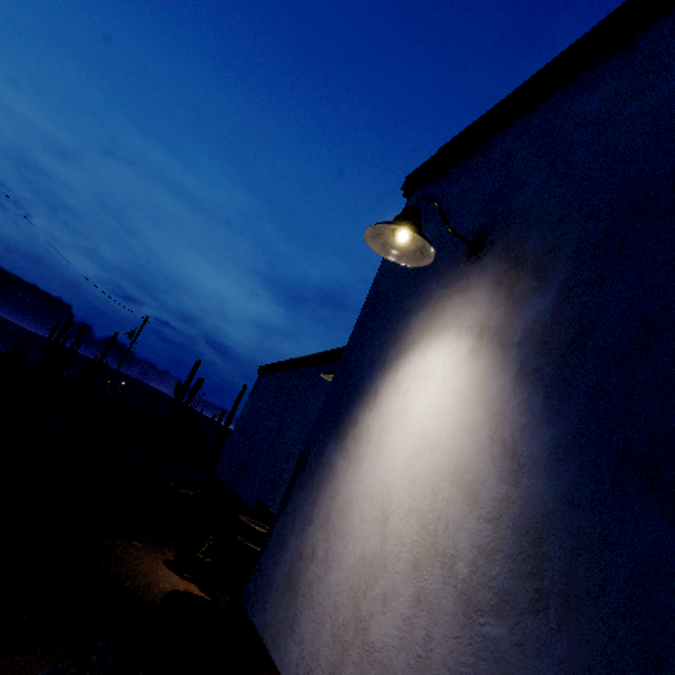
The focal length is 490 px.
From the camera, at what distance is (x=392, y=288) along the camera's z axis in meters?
4.27

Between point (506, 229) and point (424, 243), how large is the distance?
1.70 ft

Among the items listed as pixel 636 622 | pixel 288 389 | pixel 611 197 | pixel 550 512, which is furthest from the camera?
pixel 288 389

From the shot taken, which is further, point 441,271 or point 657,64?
point 441,271

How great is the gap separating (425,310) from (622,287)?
1552mm

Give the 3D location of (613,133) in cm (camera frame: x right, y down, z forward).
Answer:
(143, -108, 257)

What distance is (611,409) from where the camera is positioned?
1.86 meters

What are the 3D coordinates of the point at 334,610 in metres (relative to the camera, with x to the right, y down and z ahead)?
(-0.03, 1.46, 2.80)

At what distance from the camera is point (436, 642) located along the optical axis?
2082mm

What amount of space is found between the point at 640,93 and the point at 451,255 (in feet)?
4.71

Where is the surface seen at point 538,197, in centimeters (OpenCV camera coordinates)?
(118, -84, 291)

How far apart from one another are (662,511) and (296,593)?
7.79ft

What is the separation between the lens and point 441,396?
2.85 metres

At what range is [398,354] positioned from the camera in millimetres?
3574

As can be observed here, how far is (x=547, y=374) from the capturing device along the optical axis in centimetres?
221

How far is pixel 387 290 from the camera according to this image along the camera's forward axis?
436 cm

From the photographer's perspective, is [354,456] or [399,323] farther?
[399,323]

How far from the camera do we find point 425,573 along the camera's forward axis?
7.57 feet

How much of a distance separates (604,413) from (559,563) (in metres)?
0.54

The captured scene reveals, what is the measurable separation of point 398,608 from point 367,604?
26cm

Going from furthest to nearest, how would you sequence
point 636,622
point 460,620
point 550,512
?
point 460,620, point 550,512, point 636,622

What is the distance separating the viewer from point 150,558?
6832 millimetres

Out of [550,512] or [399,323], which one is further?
[399,323]
